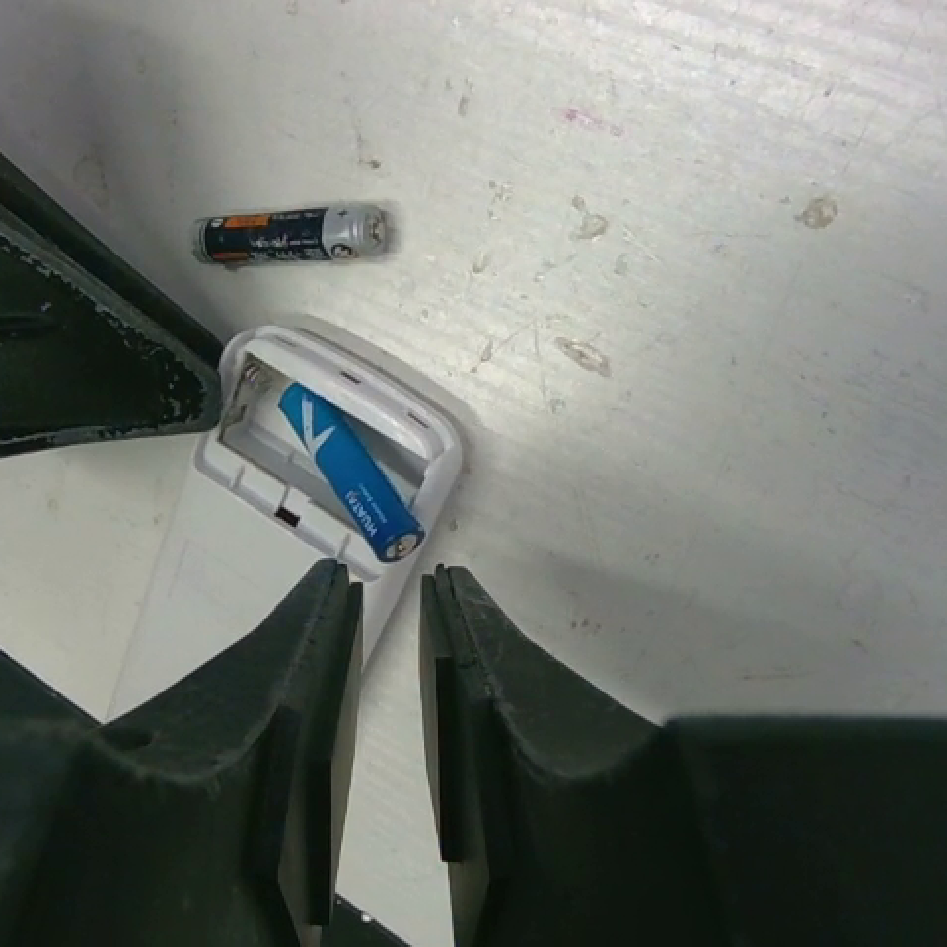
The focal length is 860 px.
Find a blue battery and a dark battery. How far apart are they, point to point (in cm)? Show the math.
Blue battery: at (385, 521), depth ≈ 16.0 cm
Dark battery: at (340, 231), depth ≈ 16.4 cm
Difference in the image plane ≈ 5.6 cm
Depth difference = 16.4 − 16.0 = 0.4 cm
Total distance = √(difference in the image plane² + depth difference²) = √(5.6² + 0.4²) = 5.6 cm
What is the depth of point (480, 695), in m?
0.09
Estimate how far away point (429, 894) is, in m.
0.21
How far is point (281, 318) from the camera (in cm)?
18.6
